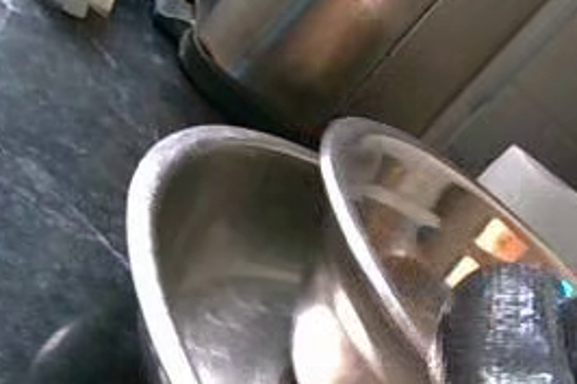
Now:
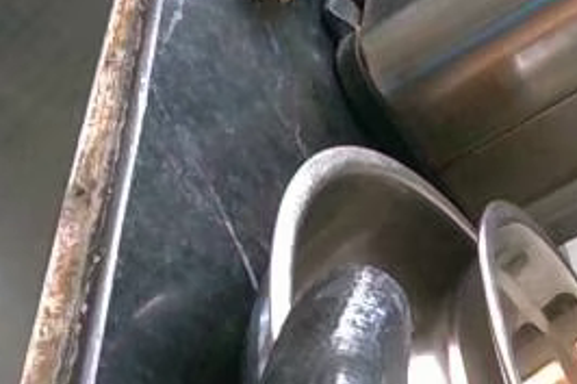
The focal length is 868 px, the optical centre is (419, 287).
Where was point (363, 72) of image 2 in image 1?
[209, 62]
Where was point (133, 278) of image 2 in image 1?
[8, 312]
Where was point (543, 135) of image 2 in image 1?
[405, 70]
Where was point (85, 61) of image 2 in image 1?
out of view
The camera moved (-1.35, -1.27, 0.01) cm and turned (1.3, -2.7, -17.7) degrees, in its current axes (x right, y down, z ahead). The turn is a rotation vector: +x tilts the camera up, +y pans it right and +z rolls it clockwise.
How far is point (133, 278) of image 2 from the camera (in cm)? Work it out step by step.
In image 1: (8, 312)
Lens distortion: small
Without the rotation = (8, 312) rotated by (-1.3, 2.7, 17.7) degrees = (65, 213)
Parallax in x = 65 - 133 = -68 px
Pixels from centre = 65 - 419 = -354 px
Depth = (focal length * move right - pixels from centre * move ahead) / parallax = (868 * (-1.35) - (-354) * 0.01) / (-68) = (-1171.8 - (-3.54)) / (-68) = -1168.26 / (-68) = 17.2 cm
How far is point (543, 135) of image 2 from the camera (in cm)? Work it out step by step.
In image 1: (405, 70)
Lens distortion: small
Without the rotation = (405, 70) rotated by (-1.3, 2.7, 17.7) degrees = (509, 102)
Parallax in x = 509 - 543 = -34 px
Pixels from centre = 509 - 419 = 90 px
Depth = (focal length * move right - pixels from centre * move ahead) / parallax = (868 * (-1.35) - 90 * 0.01) / (-34) = (-1171.8 - 0.9) / (-34) = -1172.7 / (-34) = 34.5 cm
